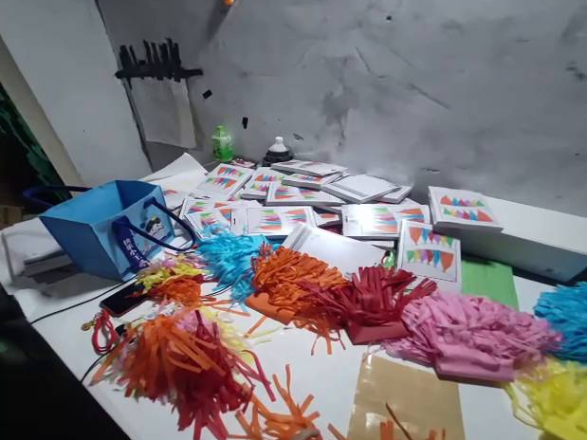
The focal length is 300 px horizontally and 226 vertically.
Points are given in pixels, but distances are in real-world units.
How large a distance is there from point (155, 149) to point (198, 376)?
1791mm

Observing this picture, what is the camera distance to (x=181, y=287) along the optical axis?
26.37 inches

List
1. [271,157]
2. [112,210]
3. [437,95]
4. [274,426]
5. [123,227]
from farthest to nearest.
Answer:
1. [271,157]
2. [437,95]
3. [112,210]
4. [123,227]
5. [274,426]

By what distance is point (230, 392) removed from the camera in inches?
20.17

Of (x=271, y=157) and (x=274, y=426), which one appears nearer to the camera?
(x=274, y=426)

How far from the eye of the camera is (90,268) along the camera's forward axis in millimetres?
738

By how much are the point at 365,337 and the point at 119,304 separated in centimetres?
56.7

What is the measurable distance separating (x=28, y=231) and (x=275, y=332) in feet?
2.851

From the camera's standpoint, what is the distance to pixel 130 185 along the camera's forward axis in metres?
0.814

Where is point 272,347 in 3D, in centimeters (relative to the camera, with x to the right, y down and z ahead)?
(-4.4, 34.6, 60.5)

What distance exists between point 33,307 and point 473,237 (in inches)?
44.77

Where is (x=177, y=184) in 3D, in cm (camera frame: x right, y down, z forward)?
(-46.9, -19.0, 116.3)

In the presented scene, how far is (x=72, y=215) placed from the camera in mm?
662

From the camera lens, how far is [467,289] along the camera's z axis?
81.9 cm

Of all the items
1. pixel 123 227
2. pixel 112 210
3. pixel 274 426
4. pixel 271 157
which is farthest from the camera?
pixel 271 157

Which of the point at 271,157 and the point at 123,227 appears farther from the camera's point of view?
the point at 271,157

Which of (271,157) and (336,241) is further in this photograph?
(271,157)

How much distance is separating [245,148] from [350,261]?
94.8 centimetres

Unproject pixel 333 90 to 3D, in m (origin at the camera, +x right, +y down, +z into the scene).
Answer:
(0.130, -0.584, 1.064)

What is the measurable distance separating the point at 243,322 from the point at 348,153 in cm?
89.9

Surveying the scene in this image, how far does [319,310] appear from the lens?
669 millimetres

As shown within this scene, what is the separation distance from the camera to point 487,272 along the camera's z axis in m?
0.870

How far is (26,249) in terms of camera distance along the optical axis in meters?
0.783
